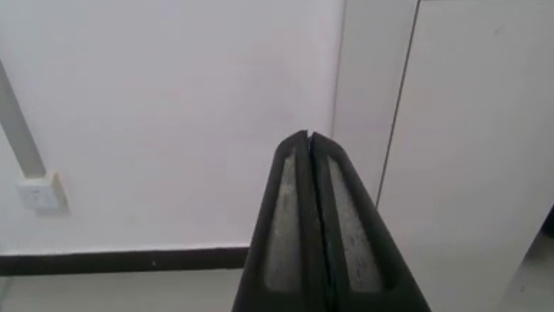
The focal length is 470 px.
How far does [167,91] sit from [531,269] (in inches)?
28.23

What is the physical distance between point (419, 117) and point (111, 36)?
439mm

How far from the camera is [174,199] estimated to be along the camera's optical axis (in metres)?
0.835

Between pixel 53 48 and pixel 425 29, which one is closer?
pixel 425 29

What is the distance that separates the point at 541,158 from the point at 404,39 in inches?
9.22

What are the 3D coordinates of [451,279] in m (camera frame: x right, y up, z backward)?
(0.244, -0.174, -0.647)

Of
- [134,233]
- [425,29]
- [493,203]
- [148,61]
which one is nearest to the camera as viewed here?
[425,29]

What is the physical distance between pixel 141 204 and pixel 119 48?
0.996ft

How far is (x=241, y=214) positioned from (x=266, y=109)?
0.236 meters

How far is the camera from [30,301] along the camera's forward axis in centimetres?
88.6

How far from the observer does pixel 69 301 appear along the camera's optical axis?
88.9cm

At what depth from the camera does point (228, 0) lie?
635 mm

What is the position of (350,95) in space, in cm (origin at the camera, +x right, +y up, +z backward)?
(9.7, 8.0, -62.3)

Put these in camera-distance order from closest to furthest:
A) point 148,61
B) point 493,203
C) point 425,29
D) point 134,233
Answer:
point 425,29 < point 493,203 < point 148,61 < point 134,233

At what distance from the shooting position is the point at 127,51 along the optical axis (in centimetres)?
66.1

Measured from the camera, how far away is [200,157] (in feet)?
2.571

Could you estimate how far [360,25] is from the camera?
551 mm

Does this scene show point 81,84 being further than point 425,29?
Yes

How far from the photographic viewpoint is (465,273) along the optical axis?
639mm

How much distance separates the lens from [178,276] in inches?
36.83

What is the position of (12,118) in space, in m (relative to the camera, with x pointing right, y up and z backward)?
(-0.408, 0.057, -0.698)

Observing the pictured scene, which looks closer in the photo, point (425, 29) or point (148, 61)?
point (425, 29)

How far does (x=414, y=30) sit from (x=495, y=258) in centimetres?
37.6
